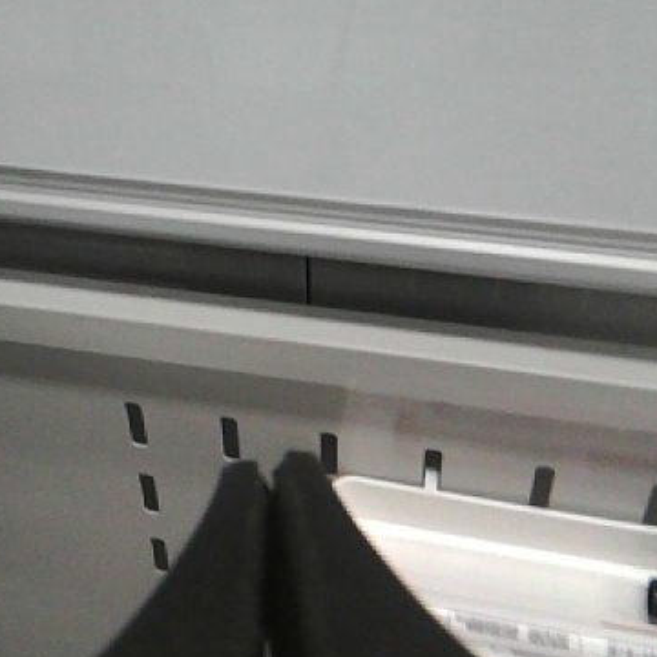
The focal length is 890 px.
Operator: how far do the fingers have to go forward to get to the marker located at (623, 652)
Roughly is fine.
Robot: 14 centimeters or so.
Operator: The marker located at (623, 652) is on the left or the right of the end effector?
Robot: Right, judging by the image.
